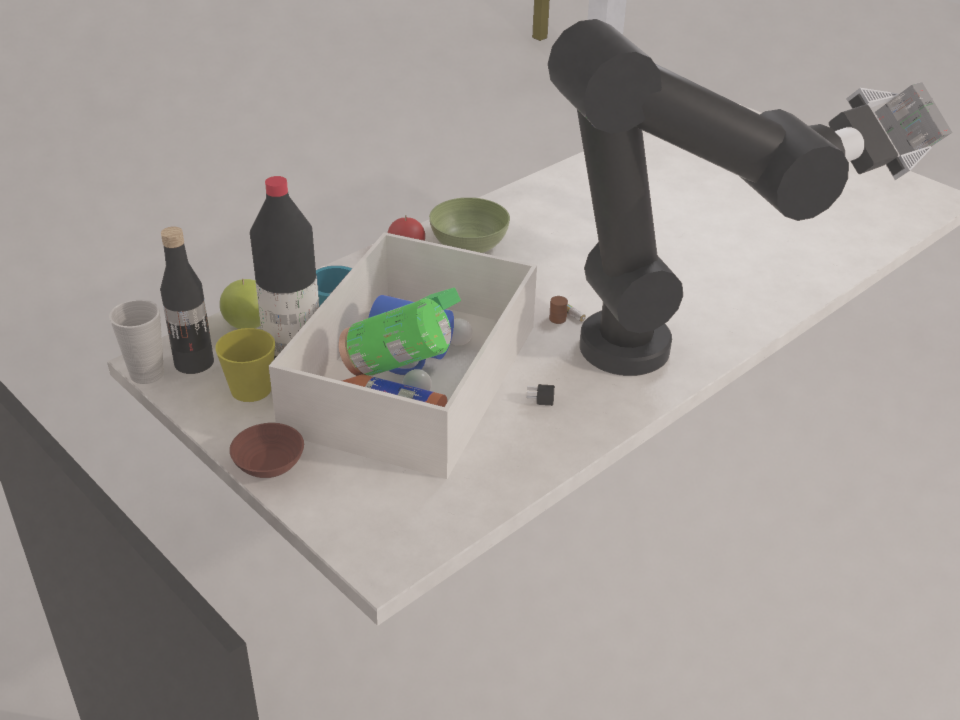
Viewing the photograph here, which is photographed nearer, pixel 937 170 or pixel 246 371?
pixel 246 371

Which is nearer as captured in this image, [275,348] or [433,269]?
[275,348]

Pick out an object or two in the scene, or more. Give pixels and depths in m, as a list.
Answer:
- bowl [267,449]: 1.526 m
- cup [139,339]: 1.584 m

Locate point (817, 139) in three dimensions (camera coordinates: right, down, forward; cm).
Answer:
(43.9, -28.7, 142.8)

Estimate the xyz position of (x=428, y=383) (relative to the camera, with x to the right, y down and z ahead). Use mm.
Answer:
(-75, 34, 1605)

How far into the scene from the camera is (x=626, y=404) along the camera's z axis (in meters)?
1.628

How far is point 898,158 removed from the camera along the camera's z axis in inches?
62.71

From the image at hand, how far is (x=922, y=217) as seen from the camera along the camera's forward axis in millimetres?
2090

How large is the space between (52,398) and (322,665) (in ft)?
3.724

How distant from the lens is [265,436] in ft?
5.013

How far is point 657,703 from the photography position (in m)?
2.134

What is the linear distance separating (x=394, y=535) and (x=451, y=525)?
7.5 cm

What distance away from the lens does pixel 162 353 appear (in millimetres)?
1642

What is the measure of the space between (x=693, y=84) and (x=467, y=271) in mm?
490

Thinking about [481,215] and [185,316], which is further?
[481,215]

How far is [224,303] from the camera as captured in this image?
1716mm

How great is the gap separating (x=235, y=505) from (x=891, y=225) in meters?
1.536

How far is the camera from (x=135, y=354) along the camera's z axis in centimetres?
160.2
